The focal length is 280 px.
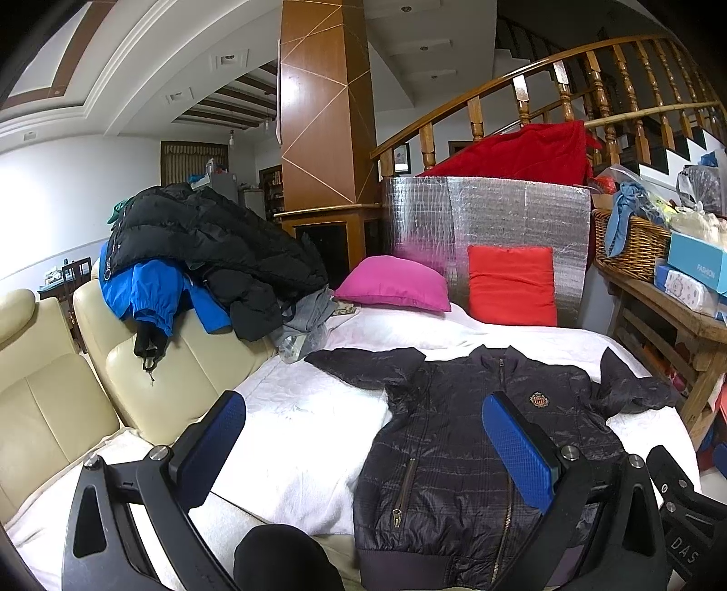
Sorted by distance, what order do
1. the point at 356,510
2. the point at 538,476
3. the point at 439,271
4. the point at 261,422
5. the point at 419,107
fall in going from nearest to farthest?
the point at 538,476 → the point at 356,510 → the point at 261,422 → the point at 439,271 → the point at 419,107

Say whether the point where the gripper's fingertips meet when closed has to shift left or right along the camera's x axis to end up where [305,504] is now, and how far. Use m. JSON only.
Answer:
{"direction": "left", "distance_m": 0.106}

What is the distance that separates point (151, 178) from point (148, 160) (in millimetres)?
299

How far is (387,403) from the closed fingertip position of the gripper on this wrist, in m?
0.58

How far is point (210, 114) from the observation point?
3080 millimetres

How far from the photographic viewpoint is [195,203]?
2.049 feet

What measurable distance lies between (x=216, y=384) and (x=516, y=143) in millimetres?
1496

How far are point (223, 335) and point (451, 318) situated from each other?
0.81 m

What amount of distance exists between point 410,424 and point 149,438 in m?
0.63

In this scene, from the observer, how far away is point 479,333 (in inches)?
39.75

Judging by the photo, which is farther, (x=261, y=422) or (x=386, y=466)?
(x=261, y=422)

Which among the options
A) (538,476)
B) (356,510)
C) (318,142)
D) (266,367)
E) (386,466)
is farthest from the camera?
(318,142)

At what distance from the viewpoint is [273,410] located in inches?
25.82

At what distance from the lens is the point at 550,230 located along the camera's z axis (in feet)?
3.34

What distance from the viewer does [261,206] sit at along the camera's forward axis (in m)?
4.41

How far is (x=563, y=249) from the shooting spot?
1.02m

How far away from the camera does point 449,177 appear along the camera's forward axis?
43.58 inches

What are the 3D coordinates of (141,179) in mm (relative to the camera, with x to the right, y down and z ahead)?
(-3121, -1862, 2677)

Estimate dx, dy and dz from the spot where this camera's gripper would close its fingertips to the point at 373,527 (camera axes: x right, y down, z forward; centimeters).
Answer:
(1.7, 28.9, 19.8)

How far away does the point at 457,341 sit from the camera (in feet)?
3.15

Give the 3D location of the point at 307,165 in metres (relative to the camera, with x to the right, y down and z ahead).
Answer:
(-0.242, -0.645, 1.096)

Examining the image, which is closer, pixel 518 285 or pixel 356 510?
pixel 356 510

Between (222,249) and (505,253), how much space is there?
1.13 metres

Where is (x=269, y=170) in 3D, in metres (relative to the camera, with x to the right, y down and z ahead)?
(-1.665, -2.532, 4.351)

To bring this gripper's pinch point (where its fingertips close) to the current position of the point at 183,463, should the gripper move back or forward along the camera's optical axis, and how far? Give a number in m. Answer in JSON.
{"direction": "back", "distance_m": 0.069}

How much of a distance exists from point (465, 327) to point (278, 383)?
712 millimetres
